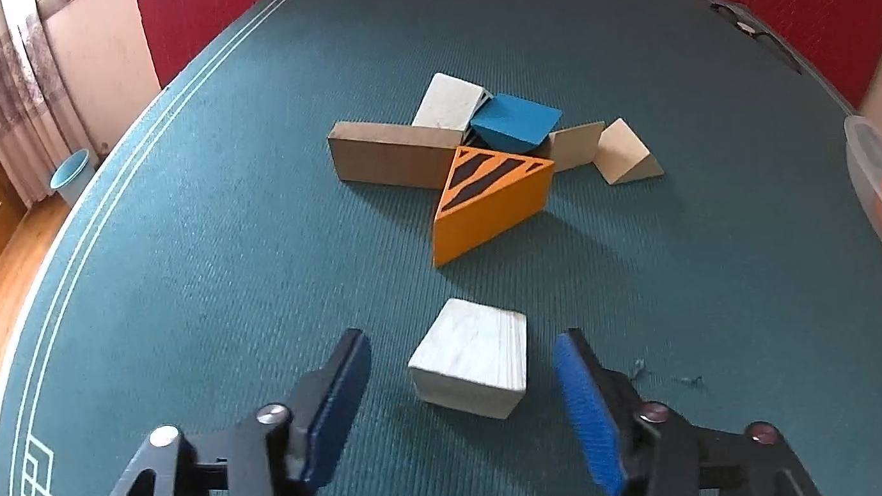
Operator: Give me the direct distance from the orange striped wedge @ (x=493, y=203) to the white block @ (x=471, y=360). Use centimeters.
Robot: My estimate is 6.2 cm.
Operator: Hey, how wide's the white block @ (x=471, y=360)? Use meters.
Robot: Around 0.032 m, I'd say.
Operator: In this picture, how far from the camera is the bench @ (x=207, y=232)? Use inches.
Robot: 6.4 in from the camera.
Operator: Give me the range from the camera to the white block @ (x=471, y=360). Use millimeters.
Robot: Close to 108 mm.
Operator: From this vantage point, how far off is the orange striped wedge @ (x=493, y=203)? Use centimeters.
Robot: Roughly 14.7 cm from the viewpoint.
